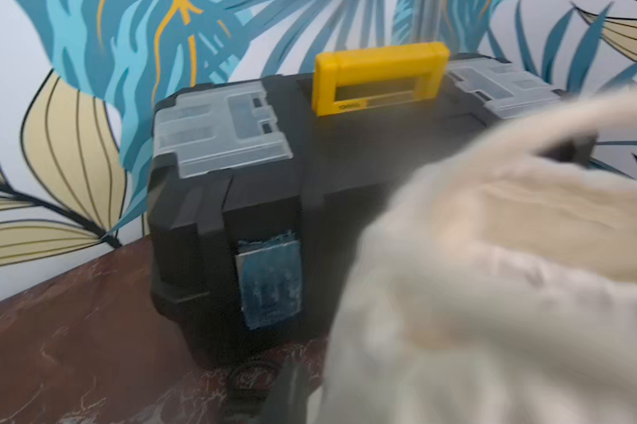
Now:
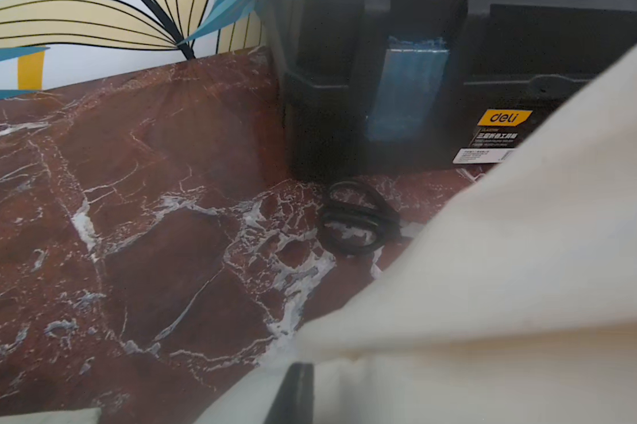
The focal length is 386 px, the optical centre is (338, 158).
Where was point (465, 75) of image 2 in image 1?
[323, 254]
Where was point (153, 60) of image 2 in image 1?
[76, 259]
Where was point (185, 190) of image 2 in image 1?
[85, 407]
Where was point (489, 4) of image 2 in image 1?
[321, 195]
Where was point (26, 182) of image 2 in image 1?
out of view
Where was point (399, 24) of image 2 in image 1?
[242, 232]
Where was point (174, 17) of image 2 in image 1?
[92, 217]
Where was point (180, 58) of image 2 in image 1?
[105, 250]
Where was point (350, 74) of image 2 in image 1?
[208, 283]
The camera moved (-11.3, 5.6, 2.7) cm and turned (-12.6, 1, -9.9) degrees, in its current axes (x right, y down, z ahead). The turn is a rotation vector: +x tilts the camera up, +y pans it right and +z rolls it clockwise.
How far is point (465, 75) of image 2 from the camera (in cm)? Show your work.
Match in image 1: (323, 254)
Lens distortion: small, but non-square pixels can throw off triangulation
Depth ≈ 28.3 cm
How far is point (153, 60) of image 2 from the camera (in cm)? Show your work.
Match in image 1: (76, 259)
Lens distortion: small
With the camera's turn undone = (76, 259) rotated by (12.6, -1, 9.9) degrees = (65, 127)
Shift in x = 65 - 153 = -88 px
Pixels from centre = 65 - 338 = -273 px
Depth = (focal length * move right - pixels from centre * move ahead) / shift = (386 * (-11.3) - (-273) * 2.7) / (-88) = (-4361.8 - (-737.1)) / (-88) = -3624.7 / (-88) = 41.2 cm
